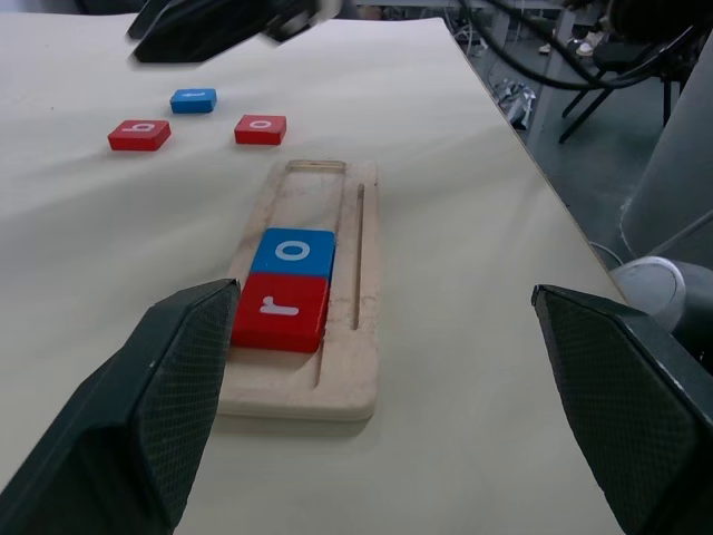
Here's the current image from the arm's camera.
The spot at (413, 415) has a depth from the camera of 5.5 inches.
The camera sees the spot at (373, 422) at a depth of 5.4 inches.
The z-distance from the camera to the spot at (188, 17) is 7.0 inches.
Of the spot at (397, 344) and the spot at (615, 487), the one with the larger depth is the spot at (397, 344).
The spot at (680, 314) is at a depth of 13.1 inches.
As far as I can tell, the spot at (352, 236) is 7.3 inches from the camera.
The spot at (680, 314) and the spot at (188, 17) sit about 15.0 inches from each other.
